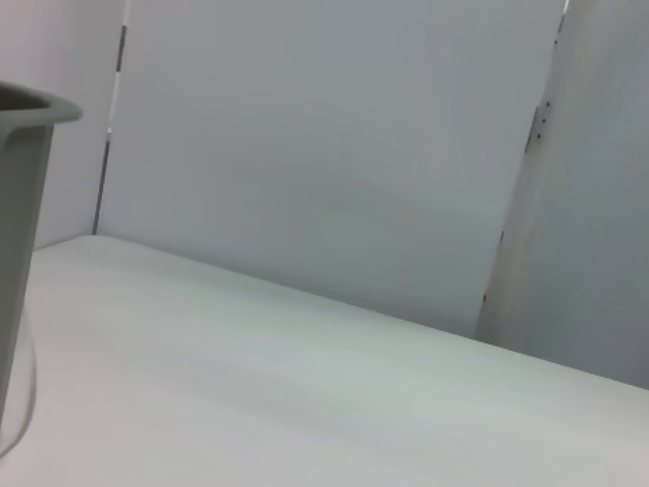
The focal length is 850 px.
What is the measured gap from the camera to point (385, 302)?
2.744 ft

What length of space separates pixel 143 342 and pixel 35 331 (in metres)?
0.074

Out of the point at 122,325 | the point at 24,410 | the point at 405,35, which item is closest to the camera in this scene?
the point at 24,410

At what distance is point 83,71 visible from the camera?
76.3 centimetres

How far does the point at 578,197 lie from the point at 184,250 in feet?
1.280

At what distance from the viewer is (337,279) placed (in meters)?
0.839

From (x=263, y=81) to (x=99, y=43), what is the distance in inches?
6.02

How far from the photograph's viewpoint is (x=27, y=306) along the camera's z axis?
63.1 centimetres

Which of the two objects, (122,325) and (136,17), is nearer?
(122,325)

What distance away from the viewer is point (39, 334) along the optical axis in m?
0.588

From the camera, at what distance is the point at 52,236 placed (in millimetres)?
780

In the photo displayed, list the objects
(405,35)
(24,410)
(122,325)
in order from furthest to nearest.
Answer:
(405,35) > (122,325) > (24,410)

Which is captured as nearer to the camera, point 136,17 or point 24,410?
point 24,410

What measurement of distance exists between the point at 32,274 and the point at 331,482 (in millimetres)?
348

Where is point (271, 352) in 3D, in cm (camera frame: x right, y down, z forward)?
(-4.1, 8.3, 64.8)

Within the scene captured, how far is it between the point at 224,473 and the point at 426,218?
41.5 centimetres

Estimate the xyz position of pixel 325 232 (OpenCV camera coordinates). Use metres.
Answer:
(0.001, -0.011, 0.832)

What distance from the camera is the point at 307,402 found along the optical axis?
1.884ft

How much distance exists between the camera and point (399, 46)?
2.597ft

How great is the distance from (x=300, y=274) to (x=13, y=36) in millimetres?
342

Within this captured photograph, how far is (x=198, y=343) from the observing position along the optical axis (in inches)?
24.87

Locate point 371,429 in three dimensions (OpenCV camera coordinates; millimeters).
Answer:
(31, 122, 558)

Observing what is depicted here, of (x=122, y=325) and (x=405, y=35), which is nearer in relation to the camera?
(x=122, y=325)
